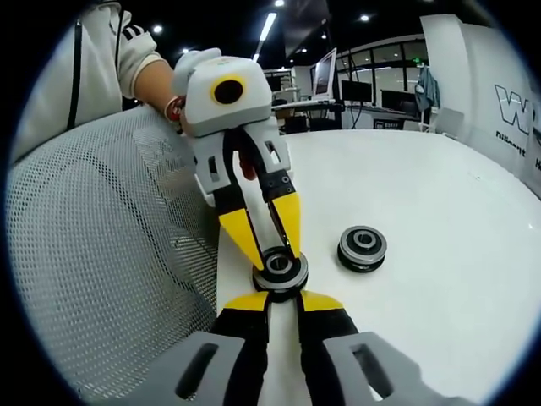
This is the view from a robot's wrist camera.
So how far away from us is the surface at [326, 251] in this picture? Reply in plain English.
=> Somewhere near 15.6 cm.
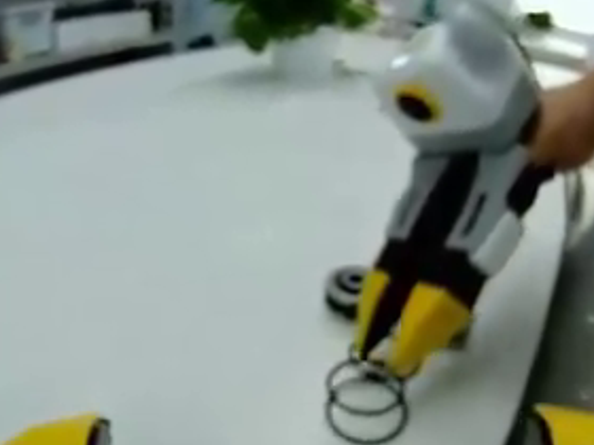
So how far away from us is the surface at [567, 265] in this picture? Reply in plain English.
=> Somewhere near 36.7 cm.
